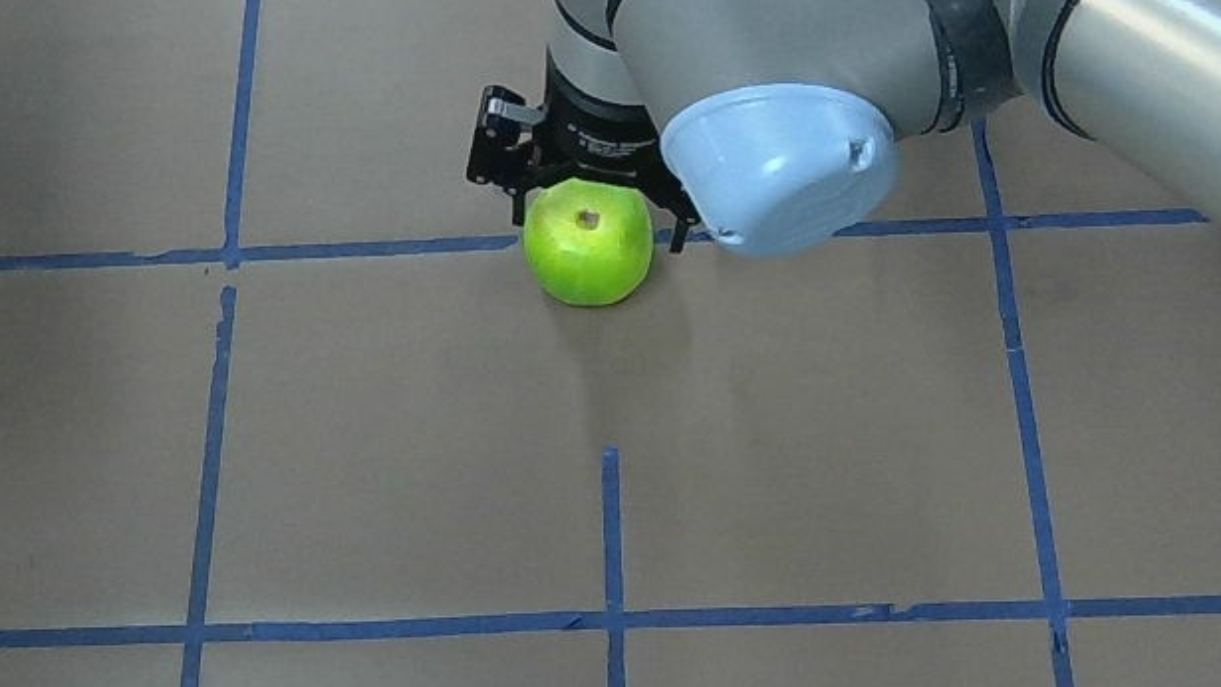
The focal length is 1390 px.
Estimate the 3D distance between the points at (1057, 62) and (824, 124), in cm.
8.4
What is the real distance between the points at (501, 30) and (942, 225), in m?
0.322
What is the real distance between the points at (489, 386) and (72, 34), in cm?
40.3
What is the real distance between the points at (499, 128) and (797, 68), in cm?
25.4
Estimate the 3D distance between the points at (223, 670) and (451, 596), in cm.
13.5
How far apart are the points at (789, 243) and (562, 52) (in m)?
0.163
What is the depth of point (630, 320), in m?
0.862
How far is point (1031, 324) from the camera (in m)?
0.844
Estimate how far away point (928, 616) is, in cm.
77.7
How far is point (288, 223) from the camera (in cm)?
90.2
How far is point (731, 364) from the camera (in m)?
0.842
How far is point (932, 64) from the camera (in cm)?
50.4
